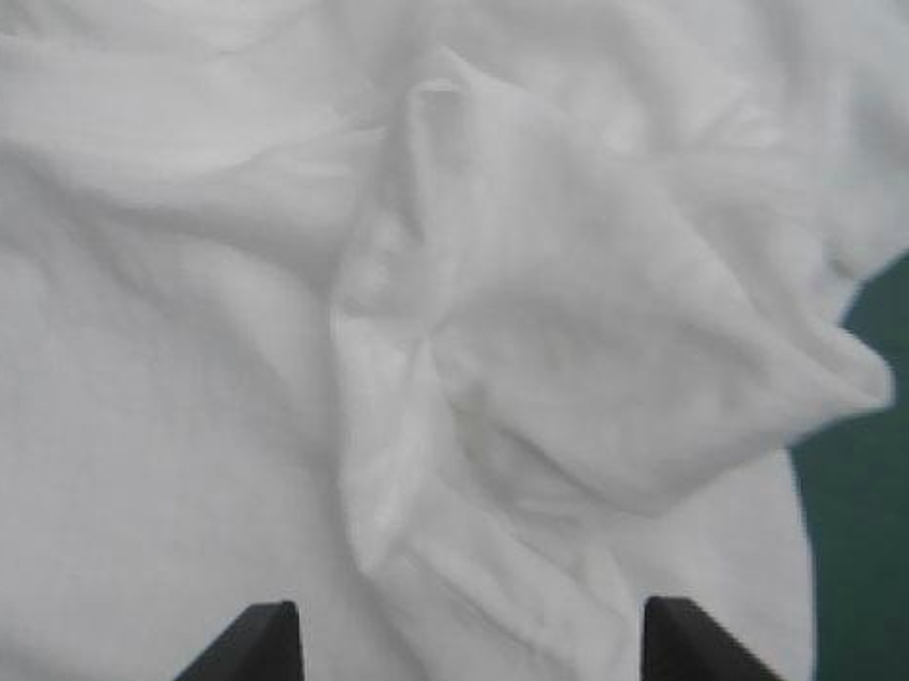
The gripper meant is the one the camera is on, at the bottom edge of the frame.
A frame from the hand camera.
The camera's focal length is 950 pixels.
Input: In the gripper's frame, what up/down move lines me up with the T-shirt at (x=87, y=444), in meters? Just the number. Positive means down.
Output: 0.023
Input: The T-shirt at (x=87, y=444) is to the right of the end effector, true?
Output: no
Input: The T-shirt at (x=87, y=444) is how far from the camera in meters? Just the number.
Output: 0.254
